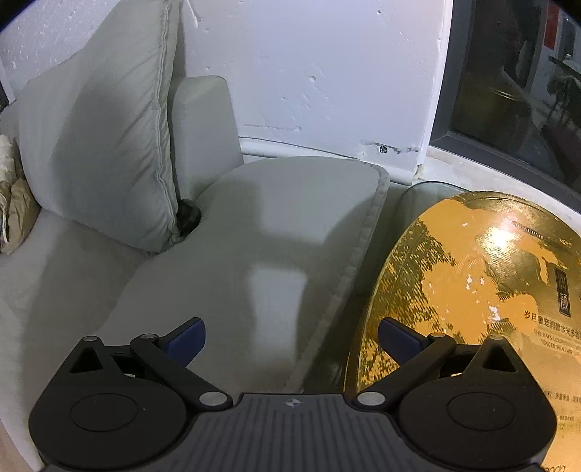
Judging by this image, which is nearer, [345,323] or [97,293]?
[345,323]

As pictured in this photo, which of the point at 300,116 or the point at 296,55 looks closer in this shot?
the point at 296,55

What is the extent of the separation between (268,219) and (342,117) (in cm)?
20.7

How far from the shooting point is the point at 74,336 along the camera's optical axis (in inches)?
12.21

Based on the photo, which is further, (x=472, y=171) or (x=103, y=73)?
(x=472, y=171)

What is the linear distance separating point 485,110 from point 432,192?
0.212 metres

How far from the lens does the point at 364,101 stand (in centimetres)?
33.9

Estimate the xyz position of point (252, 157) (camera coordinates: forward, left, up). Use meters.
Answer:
(0.501, 0.085, 0.192)

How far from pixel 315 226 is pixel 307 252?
0.038 m

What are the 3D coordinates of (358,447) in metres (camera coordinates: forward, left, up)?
(0.043, -0.013, -0.038)

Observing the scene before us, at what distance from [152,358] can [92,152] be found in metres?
0.367

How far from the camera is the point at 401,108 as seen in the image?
32.2 centimetres

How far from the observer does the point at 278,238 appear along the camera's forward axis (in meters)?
0.300

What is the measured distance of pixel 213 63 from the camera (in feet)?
1.189

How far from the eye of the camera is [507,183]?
378mm

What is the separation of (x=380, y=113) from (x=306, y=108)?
0.386 feet

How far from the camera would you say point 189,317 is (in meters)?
0.255

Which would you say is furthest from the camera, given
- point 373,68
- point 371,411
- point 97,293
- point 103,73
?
point 97,293

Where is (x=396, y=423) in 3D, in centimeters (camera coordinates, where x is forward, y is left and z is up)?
(5.0, -2.3, -3.8)

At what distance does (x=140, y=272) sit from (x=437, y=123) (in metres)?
0.551

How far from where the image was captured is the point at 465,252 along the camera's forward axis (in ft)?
0.566

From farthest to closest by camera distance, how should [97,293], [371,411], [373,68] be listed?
[97,293] > [373,68] > [371,411]

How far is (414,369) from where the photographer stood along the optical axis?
0.235ft
